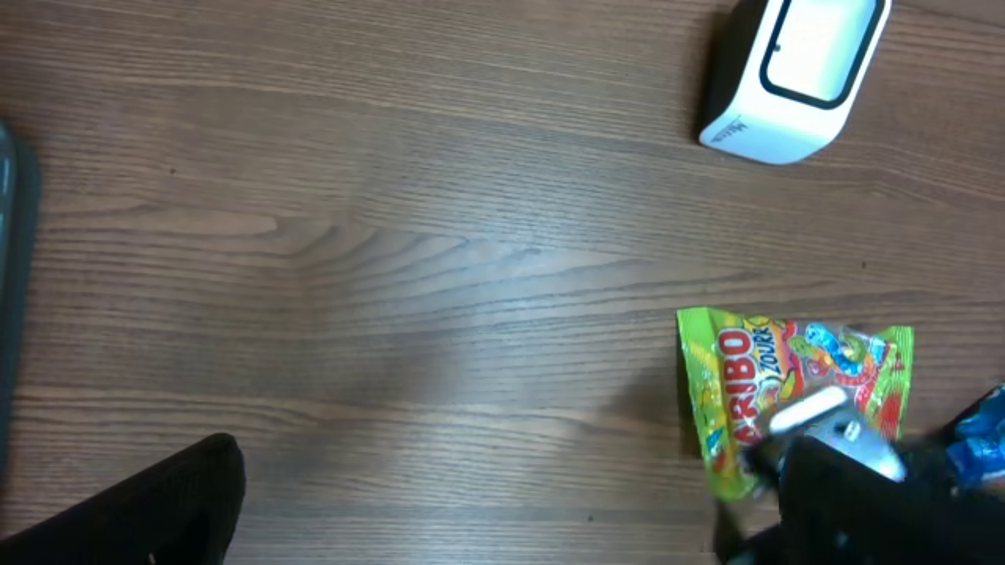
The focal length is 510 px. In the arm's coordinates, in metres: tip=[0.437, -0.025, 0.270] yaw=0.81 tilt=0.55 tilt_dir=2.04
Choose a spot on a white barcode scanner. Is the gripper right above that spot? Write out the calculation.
White barcode scanner: pixel (796, 44)
Where the gripper would land: (424, 353)
Error right in the image ~ 0.241 m
Error up in the image ~ 0.214 m
Image right, in the arm's axes = (cos(yaw), sin(yaw)) = (cos(0.81), sin(0.81)) = (0.689, 0.724)
Image up, in the arm's axes = (-sin(yaw), cos(yaw)) = (-0.724, 0.689)
Move = error right * image right + error up * image up = 0.241 * (0.689, 0.724) + 0.214 * (-0.724, 0.689) = (0.011, 0.322) m
Goal = tip + move = (0.437, -0.025) + (0.011, 0.322) = (0.448, 0.297) m
Length of the move = sqrt(0.011**2 + 0.322**2) = 0.322 m
Lined up (within 0.02 m)? 0.322 >= 0.02, so no
